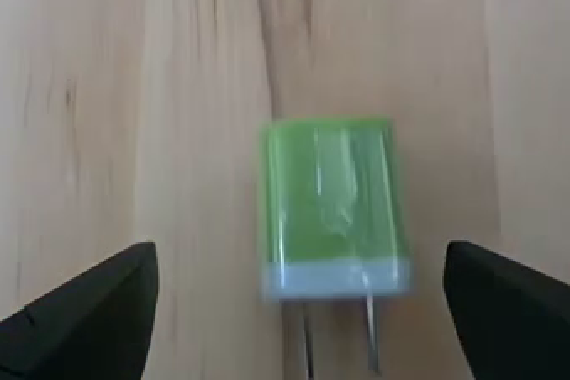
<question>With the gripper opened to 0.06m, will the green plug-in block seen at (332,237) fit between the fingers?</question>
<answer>Yes.</answer>
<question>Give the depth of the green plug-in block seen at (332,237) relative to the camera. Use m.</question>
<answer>0.100</answer>
